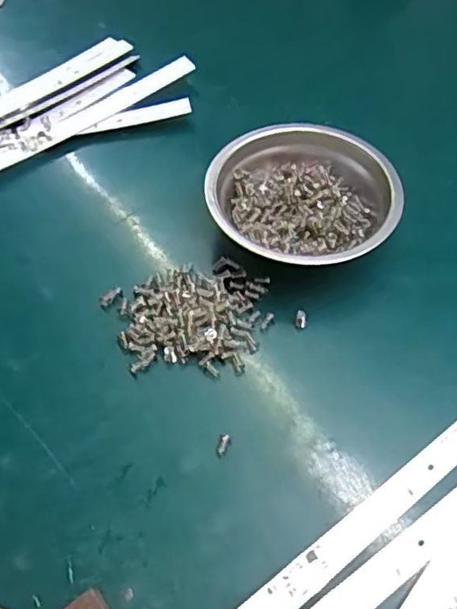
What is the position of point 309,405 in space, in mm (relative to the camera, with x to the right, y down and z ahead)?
(48, 60, 333)

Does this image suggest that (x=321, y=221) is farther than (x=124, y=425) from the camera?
Yes

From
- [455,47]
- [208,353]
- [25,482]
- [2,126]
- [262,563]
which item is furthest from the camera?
[455,47]

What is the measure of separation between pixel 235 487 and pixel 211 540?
30 mm

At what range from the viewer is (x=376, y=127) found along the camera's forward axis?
1.18 metres

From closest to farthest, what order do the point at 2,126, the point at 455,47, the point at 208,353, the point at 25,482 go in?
the point at 25,482, the point at 208,353, the point at 2,126, the point at 455,47

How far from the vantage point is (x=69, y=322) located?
37.0cm

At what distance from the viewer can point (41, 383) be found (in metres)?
0.34

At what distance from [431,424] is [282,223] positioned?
0.16m

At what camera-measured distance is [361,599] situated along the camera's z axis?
266 millimetres

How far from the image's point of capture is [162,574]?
280mm

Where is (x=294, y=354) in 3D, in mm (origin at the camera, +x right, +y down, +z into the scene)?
(41, 31, 353)

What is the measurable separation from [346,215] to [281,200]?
4.7 centimetres

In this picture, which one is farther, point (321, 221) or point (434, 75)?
point (434, 75)

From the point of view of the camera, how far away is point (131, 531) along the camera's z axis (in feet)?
0.97

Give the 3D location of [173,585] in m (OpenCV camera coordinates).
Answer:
(-0.027, 0.137, 0.276)

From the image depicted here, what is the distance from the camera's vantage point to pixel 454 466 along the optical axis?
308mm

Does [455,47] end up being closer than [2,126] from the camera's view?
No

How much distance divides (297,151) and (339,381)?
0.18 m

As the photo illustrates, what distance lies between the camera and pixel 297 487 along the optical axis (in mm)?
303

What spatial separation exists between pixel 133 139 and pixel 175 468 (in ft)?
0.91

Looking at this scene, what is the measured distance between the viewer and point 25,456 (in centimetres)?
31.9
